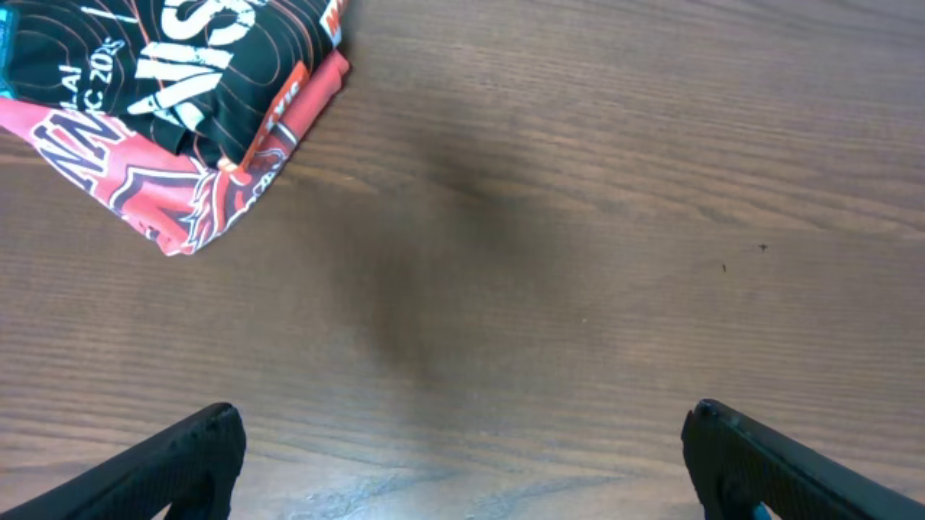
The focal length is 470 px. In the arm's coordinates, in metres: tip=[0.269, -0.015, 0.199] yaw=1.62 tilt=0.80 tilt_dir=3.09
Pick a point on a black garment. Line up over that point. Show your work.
Black garment: at (171, 64)
Going straight down, the gripper lands at: (427, 426)
Gap right in the picture ≈ -0.154 m
Gap up in the picture ≈ 0.192 m
Picture right, in the arm's axes = (cos(yaw), sin(yaw)) = (cos(1.62), sin(1.62)) = (-0.049, 0.999)
Picture up, in the arm's axes = (-sin(yaw), cos(yaw)) = (-0.999, -0.049)
Move = gap right · picture right + gap up · picture up = -0.154 · (-0.049, 0.999) + 0.192 · (-0.999, -0.049) = (-0.184, -0.163) m
New position = tip + move = (0.269, -0.015) + (-0.184, -0.163) = (0.085, -0.178) m
Length of the move = √((-0.184)² + (-0.163)²) = 0.246 m
Already lined up (within 0.02 m)? 0.246 ≥ 0.02, so no
